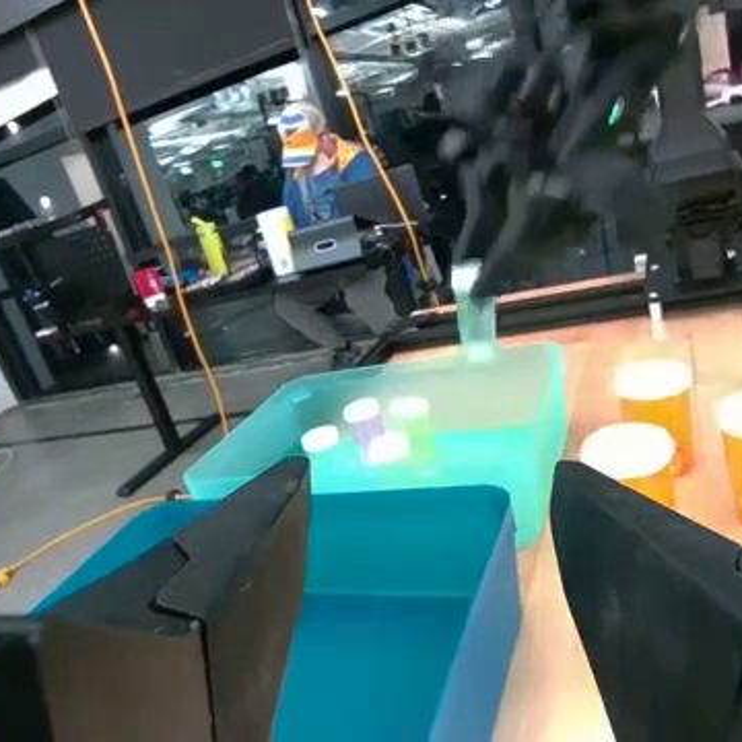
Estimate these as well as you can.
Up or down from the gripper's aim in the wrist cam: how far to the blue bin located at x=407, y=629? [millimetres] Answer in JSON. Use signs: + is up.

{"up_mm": -206}

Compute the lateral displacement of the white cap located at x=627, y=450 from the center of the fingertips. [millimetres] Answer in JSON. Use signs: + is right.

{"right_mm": 128}

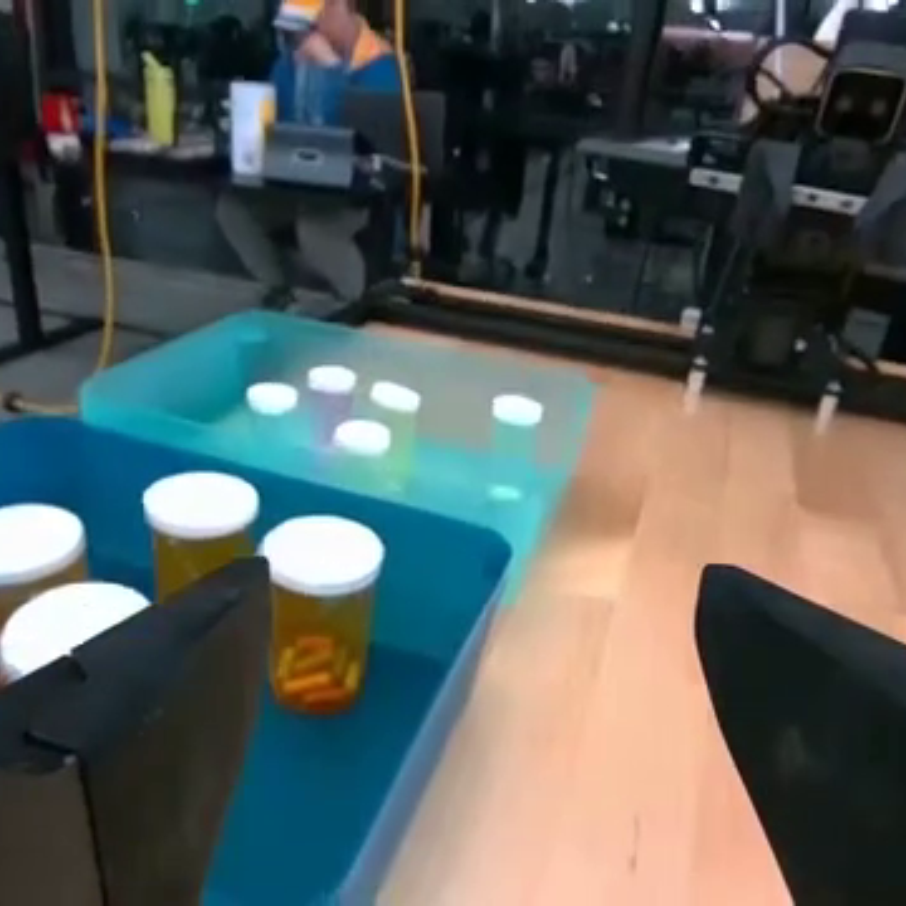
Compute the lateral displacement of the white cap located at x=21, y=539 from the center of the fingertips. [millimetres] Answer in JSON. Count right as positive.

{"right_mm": -155}

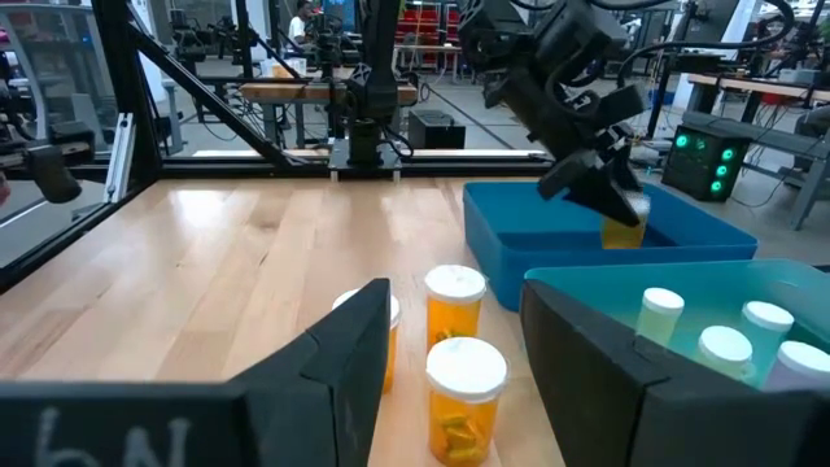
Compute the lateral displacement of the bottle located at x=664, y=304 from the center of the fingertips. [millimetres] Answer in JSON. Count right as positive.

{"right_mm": 167}

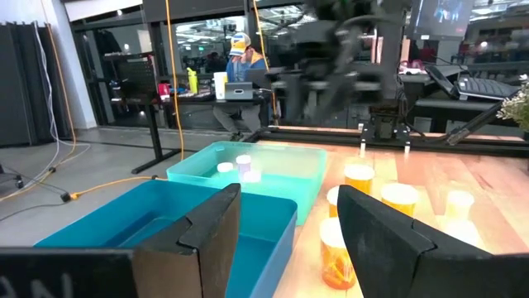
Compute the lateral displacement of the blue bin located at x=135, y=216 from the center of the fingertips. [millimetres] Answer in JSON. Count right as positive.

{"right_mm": -217}

